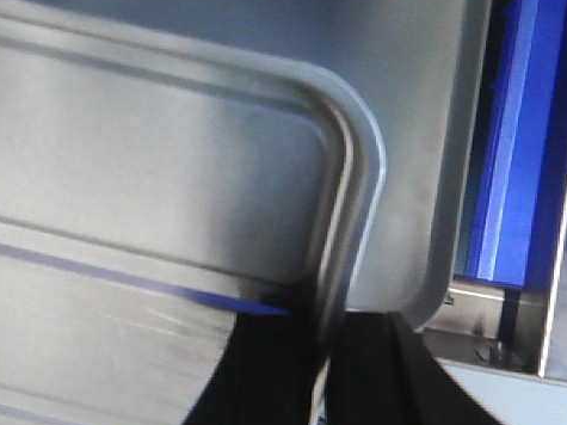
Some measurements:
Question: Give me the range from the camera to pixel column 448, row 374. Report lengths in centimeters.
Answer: I'd say 8.9cm.

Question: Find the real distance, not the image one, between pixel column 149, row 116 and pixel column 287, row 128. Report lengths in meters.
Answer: Best guess: 0.034m.

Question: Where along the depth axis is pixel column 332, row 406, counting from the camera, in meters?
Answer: The camera is 0.089m from pixel column 332, row 406.

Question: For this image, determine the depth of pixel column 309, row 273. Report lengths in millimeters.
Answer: Approximately 135mm.

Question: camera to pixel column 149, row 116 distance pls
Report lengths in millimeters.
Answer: 144mm from the camera.

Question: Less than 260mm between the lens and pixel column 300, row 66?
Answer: yes

